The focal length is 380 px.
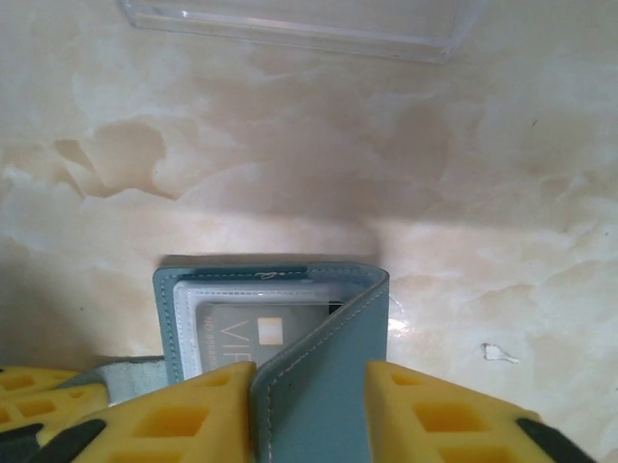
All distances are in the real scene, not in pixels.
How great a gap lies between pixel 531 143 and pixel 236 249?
10.9 centimetres

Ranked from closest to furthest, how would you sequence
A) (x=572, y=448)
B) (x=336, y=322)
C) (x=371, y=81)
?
(x=572, y=448) → (x=336, y=322) → (x=371, y=81)

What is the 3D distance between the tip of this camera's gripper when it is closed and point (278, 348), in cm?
5.4

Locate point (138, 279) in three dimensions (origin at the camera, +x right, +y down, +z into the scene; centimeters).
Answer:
(-6.6, 1.7, 14.7)

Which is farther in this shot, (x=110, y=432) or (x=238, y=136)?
(x=238, y=136)

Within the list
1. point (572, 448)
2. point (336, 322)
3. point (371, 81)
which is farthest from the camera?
point (371, 81)

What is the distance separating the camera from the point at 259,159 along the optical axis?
131mm

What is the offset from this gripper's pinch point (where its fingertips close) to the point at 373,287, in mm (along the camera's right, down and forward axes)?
(21, -17, 38)

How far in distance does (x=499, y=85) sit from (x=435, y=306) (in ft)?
0.262

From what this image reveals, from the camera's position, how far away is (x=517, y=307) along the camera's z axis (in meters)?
0.143

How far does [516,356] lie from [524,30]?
117 millimetres

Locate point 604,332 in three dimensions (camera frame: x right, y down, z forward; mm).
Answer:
(114, 37, 145)

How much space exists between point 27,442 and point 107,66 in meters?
0.123

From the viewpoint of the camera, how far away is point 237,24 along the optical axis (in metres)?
0.119

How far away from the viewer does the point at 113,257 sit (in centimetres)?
14.5

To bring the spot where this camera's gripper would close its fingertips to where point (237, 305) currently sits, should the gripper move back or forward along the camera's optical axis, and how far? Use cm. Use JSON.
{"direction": "forward", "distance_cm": 4.7}

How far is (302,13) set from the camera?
117mm

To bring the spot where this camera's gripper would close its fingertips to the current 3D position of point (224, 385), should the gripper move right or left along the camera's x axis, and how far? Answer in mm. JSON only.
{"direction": "left", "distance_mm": 18}

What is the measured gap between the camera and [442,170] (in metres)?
0.129

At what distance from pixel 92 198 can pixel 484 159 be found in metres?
0.140

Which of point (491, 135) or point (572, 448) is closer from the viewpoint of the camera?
point (572, 448)

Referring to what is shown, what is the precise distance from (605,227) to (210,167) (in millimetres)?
141

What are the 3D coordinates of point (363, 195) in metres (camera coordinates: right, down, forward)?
(0.019, -0.014, 0.133)

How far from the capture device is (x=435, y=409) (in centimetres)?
7.0

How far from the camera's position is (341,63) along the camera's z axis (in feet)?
0.396

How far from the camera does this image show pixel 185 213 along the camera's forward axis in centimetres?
13.8
